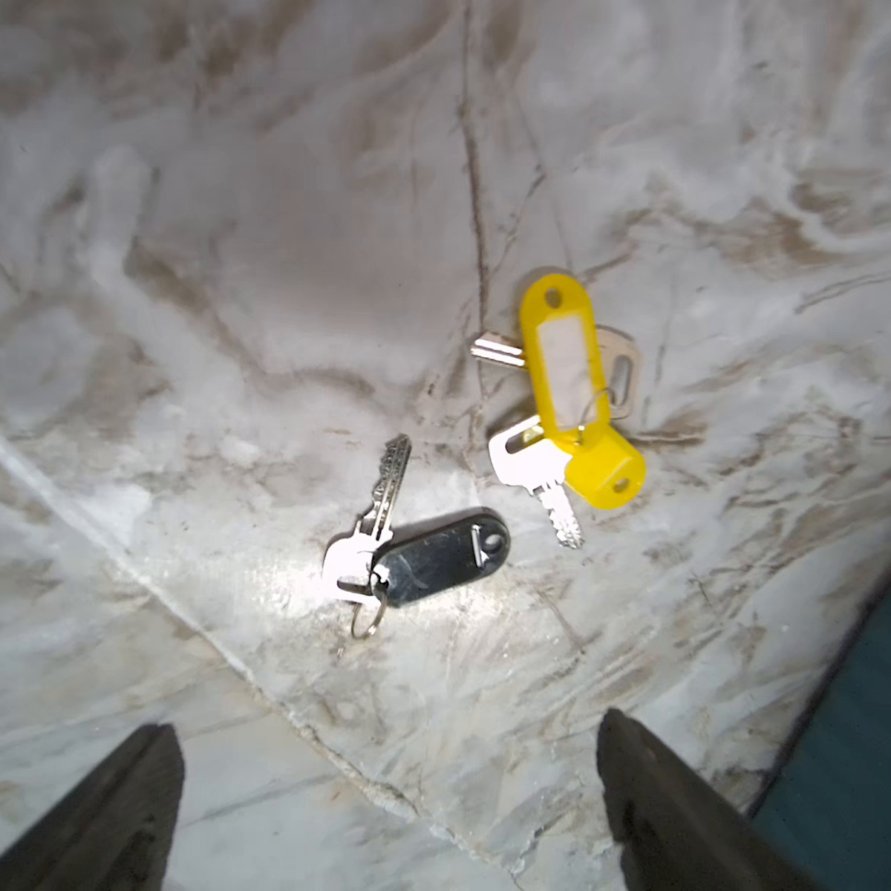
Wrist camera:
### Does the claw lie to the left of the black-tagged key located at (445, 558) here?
Yes.

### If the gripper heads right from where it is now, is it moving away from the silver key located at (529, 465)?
No.

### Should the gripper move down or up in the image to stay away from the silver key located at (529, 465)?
down

